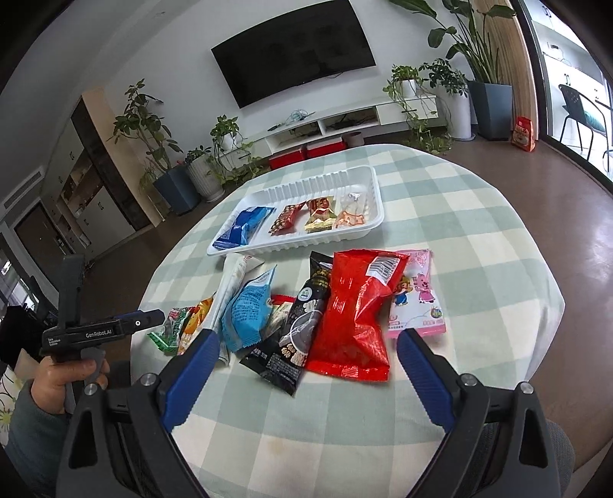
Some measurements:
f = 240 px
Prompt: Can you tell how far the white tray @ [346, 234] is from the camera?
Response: 285 millimetres

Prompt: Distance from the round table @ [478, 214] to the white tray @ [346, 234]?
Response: 188 millimetres

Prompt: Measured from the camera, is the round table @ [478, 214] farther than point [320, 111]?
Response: No

